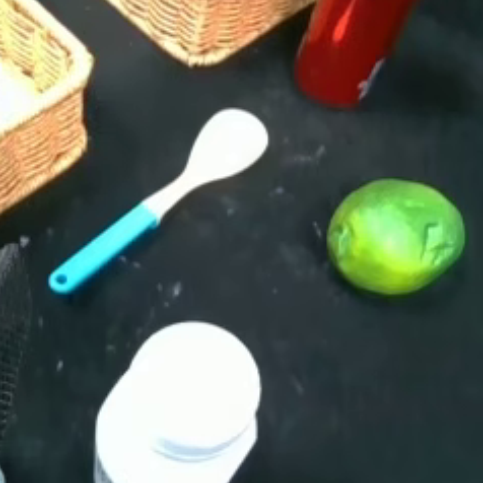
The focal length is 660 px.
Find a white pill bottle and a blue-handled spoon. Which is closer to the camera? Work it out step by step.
White pill bottle: pixel (175, 435), depth: about 19.2 cm
Blue-handled spoon: pixel (161, 201), depth: about 39.5 cm
Compare the depths: 19.2 < 39.5
Closer to the camera: white pill bottle
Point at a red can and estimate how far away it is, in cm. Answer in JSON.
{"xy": [372, 9], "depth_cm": 40.2}
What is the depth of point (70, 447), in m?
0.322
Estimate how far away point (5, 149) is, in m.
0.347
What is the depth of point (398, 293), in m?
0.379
